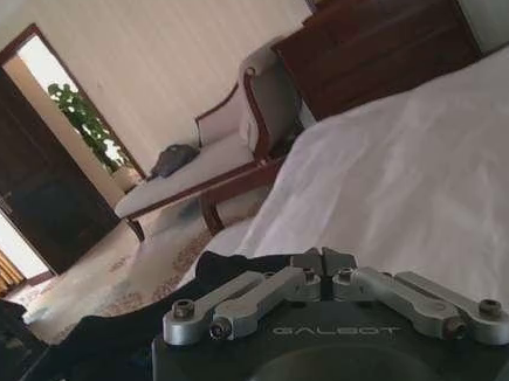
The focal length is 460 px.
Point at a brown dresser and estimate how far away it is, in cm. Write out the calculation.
Location: (390, 33)
Endpoints: (293, 76), (458, 4)
Apparent size = sqrt((458 - 293)^2 + (76 - 4)^2) = 180 px
Physical size: about 110.7 cm
Distance = focal length * physical size / apparent size = 460 * 110.7 / 180 = 282.9 cm
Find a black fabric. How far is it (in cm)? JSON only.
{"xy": [177, 156], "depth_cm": 376.9}
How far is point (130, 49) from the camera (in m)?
3.940
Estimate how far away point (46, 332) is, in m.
3.256
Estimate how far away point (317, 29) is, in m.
2.897
